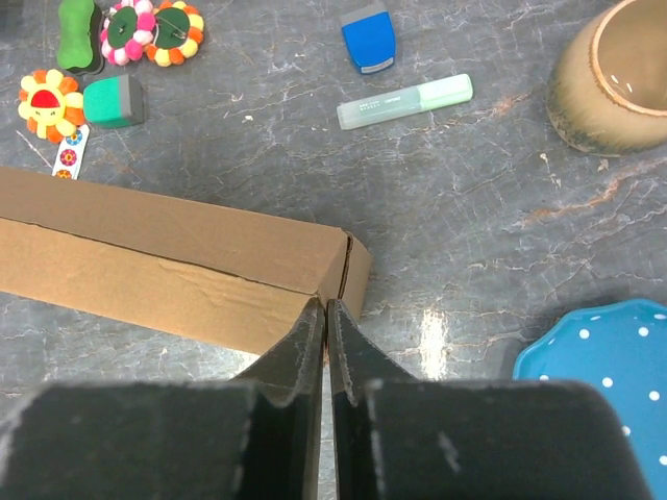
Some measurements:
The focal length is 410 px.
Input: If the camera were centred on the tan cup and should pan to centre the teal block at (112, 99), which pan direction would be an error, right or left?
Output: Right.
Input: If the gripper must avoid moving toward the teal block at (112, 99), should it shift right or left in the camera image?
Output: Right.
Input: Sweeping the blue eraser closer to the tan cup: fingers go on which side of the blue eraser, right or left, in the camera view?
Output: Left.
